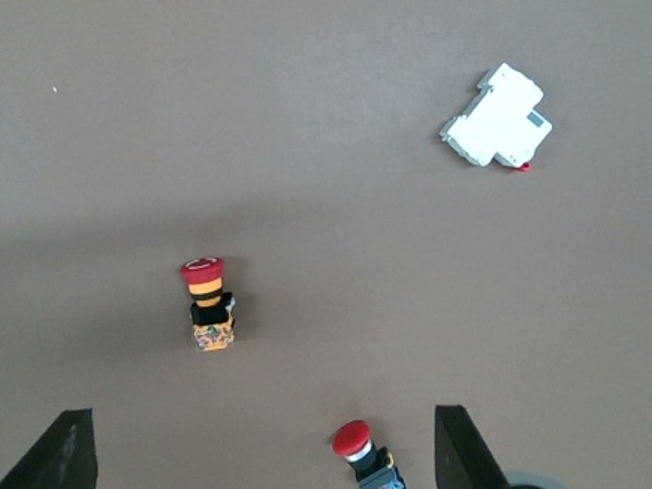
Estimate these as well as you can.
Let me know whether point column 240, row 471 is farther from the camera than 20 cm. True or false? true
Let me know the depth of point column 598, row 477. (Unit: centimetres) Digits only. 56.6
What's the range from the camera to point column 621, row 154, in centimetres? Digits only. 51.2
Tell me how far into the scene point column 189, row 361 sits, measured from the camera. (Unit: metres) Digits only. 0.538
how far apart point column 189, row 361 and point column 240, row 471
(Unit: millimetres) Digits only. 118
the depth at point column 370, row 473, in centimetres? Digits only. 53.7
